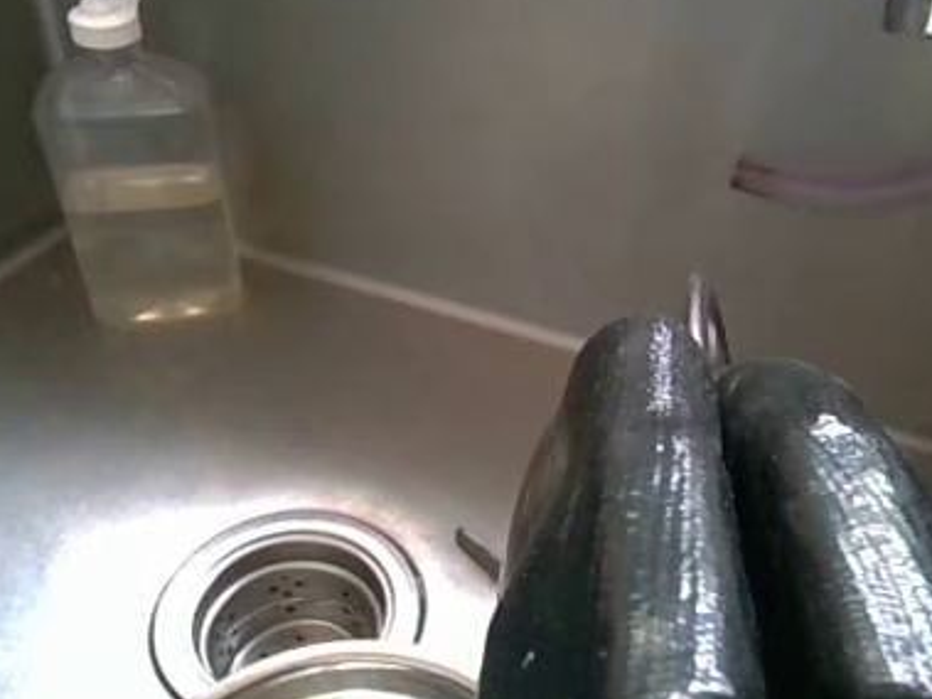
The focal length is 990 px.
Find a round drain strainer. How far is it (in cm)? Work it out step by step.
Pixel: (281, 584)
Opposite edges: (153, 626), (407, 560)
Apparent size = sqrt((407 - 153)**2 + (626 - 560)**2) = 262 px
True size ~ 10.5 cm
Distance from the camera = focal length * true size / apparent size = 990 * 10.5 / 262 = 39.7 cm
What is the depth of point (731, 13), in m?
0.413
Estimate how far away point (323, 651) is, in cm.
32.6
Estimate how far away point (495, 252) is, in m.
0.530
